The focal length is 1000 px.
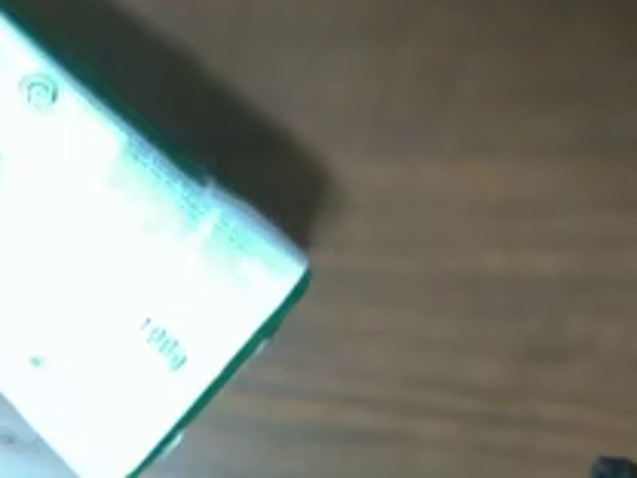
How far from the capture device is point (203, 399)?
0.599 ft

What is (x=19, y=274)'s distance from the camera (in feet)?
0.566

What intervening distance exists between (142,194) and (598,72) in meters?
0.096

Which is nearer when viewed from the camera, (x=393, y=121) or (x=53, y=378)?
(x=53, y=378)

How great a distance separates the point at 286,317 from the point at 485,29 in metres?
0.070

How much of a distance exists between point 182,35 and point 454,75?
0.055 metres

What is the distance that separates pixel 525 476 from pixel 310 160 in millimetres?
77

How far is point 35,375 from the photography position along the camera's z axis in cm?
17.5

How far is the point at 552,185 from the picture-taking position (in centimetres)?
21.3

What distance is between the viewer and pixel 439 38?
0.681 ft

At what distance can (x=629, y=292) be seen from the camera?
21.7 centimetres

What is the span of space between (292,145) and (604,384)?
0.255ft

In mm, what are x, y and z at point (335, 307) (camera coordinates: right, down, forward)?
(2, 14, 211)

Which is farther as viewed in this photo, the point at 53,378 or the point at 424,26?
the point at 424,26

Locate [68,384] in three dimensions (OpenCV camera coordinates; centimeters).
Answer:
(-4.5, 2.6, 17.6)

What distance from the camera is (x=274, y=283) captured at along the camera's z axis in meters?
0.178

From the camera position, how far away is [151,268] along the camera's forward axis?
175 millimetres

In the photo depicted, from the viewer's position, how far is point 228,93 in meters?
0.204

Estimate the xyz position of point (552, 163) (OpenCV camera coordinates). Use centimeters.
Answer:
(4.5, -1.5, 21.3)

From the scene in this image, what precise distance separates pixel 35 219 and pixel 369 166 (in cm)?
7.1
